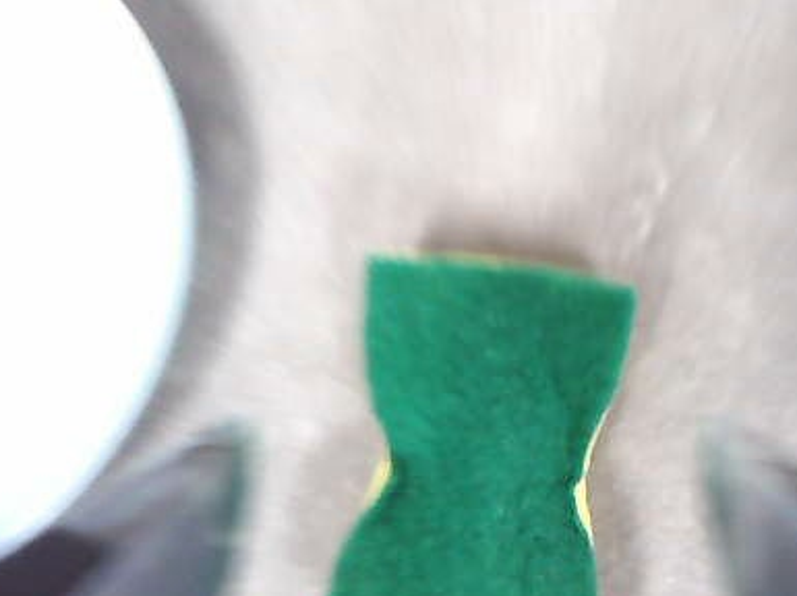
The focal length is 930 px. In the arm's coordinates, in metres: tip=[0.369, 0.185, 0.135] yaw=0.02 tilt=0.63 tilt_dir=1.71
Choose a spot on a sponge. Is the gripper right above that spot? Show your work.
Sponge: pixel (466, 576)
Going straight down, the gripper lands at: (508, 462)
Offset right in the picture ≈ -0.009 m
Offset up in the picture ≈ -0.025 m
Picture right, in the arm's axes = (cos(yaw), sin(yaw)) = (cos(0.02), sin(0.02)) = (1.000, 0.020)
Picture up, in the arm's axes = (-sin(yaw), cos(yaw)) = (-0.020, 1.000)
Move = offset right × picture right + offset up × picture up = -0.009 × (1.000, 0.020) + (-0.025) × (-0.020, 1.000) = (-0.008, -0.025) m
Goal = tip + move = (0.369, 0.185) + (-0.008, -0.025) = (0.361, 0.160) m
Distance to move = √((-0.008)² + (-0.025)²) = 0.026 m
Lined up (within 0.02 m)? 0.026 ≥ 0.02, so no
